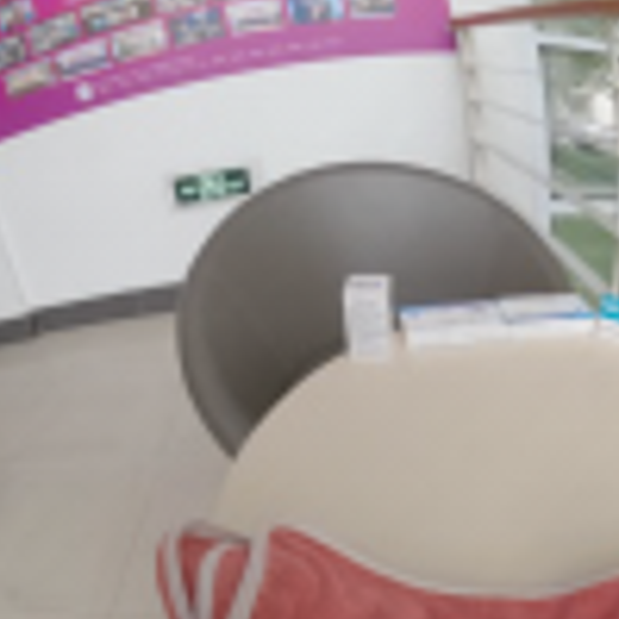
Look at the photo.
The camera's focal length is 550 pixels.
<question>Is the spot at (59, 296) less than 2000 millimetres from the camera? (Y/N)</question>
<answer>N</answer>
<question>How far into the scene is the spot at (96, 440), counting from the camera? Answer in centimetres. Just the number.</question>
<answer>176.5</answer>
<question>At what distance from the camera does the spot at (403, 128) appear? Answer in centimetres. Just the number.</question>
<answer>223.5</answer>
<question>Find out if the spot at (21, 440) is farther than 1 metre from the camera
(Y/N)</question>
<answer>Y</answer>
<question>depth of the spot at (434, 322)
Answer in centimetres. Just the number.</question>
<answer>57.6</answer>
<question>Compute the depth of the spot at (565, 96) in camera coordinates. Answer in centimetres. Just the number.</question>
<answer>222.5</answer>
